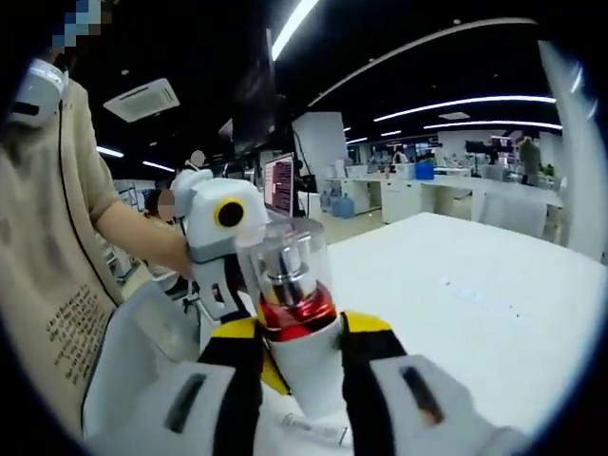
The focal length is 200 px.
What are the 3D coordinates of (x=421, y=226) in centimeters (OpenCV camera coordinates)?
(55.1, -0.2, 80.7)

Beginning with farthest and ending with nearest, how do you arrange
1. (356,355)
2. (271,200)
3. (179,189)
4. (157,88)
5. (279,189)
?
(157,88), (271,200), (279,189), (179,189), (356,355)

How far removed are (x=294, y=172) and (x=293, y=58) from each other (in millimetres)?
2702

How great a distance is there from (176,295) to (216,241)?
1.474m

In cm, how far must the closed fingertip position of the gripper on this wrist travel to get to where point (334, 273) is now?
47.5

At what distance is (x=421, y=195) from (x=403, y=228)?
1.843 m

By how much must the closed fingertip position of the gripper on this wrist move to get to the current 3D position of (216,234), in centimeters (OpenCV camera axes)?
(-8.2, -5.0, 2.6)

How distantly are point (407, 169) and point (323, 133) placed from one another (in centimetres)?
242.6

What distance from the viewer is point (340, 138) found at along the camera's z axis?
4.334m

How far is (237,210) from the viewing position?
0.156 m

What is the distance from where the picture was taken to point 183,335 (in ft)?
1.132

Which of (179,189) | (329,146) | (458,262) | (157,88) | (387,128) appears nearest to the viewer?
(179,189)

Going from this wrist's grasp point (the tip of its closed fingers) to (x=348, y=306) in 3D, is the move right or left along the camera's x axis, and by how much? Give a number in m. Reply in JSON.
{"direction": "right", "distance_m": 0.095}

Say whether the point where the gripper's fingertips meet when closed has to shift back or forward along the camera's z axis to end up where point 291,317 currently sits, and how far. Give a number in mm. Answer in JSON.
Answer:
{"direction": "back", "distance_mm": 45}

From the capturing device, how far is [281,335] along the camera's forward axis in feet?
0.267

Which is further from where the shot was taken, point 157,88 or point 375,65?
point 375,65

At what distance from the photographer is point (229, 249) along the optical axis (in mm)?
167

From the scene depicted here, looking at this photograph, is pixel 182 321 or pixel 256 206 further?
pixel 182 321

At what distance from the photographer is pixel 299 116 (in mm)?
4403

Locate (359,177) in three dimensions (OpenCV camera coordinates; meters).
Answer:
(1.064, -0.928, 3.522)

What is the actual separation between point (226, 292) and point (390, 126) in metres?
5.981

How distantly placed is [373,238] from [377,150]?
4.962 metres

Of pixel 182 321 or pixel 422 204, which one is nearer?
pixel 182 321

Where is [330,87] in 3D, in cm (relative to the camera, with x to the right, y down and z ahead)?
(54.8, -274.0, 320.5)

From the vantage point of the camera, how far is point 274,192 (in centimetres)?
81.6

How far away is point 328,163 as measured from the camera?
169.86 inches

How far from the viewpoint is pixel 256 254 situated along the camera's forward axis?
0.079 m
